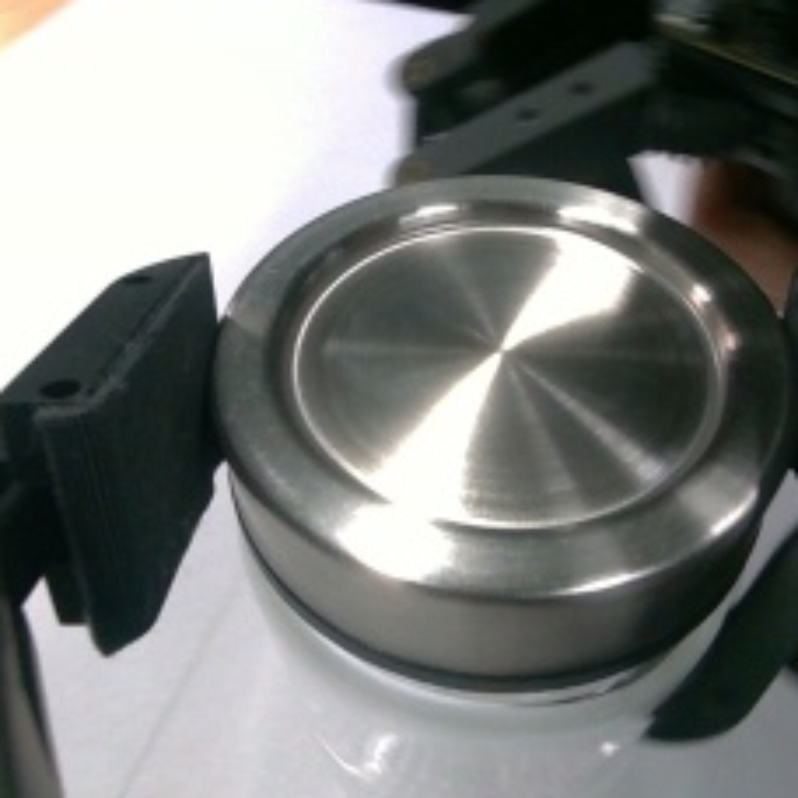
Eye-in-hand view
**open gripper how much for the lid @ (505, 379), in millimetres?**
64 millimetres

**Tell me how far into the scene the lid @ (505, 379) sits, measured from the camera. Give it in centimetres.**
9.2 centimetres

